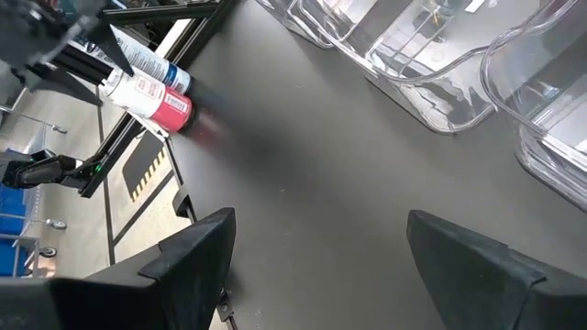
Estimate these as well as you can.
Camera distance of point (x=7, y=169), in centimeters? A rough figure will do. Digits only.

57

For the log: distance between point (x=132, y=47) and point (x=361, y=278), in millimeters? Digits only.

463

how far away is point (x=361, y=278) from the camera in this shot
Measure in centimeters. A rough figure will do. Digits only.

26

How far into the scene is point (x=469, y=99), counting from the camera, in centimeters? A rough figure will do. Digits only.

25

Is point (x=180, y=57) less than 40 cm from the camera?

No.

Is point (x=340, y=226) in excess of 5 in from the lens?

Yes.

